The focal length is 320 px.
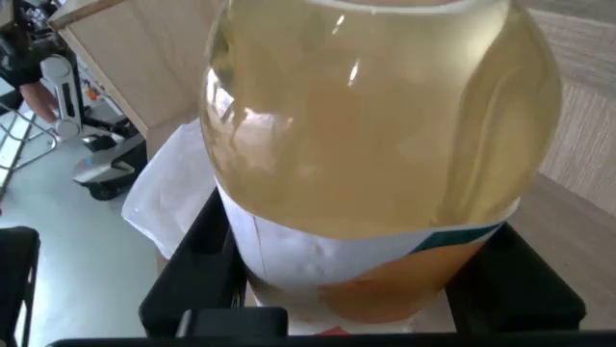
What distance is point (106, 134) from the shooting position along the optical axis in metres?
1.981

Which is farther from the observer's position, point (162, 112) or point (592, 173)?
point (162, 112)

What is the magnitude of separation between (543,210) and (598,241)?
0.173 ft

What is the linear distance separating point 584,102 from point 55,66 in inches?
79.72

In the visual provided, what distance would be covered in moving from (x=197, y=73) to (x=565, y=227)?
0.711 metres

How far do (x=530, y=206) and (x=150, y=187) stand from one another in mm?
450

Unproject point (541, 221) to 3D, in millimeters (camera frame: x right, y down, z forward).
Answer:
(256, 54, 342)

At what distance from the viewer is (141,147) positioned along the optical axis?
185.1 centimetres

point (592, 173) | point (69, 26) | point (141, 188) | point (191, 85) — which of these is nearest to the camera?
point (592, 173)

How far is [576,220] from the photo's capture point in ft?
1.093

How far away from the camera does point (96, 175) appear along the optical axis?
5.798ft

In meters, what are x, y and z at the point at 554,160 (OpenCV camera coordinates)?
(0.270, -0.012, 0.341)

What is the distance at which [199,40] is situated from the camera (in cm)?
68.0

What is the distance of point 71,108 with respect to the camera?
1707 mm

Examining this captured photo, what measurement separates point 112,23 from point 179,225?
0.459m

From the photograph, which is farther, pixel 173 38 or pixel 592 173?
pixel 173 38

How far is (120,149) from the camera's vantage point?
183.8 centimetres

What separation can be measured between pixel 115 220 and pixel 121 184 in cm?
29.3

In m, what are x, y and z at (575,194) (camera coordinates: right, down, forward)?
(0.290, 0.025, 0.338)

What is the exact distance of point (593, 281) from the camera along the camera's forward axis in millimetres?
289

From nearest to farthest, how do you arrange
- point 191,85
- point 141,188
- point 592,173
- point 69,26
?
point 592,173 → point 141,188 → point 69,26 → point 191,85

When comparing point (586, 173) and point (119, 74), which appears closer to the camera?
point (586, 173)

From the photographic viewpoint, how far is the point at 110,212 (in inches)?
68.28
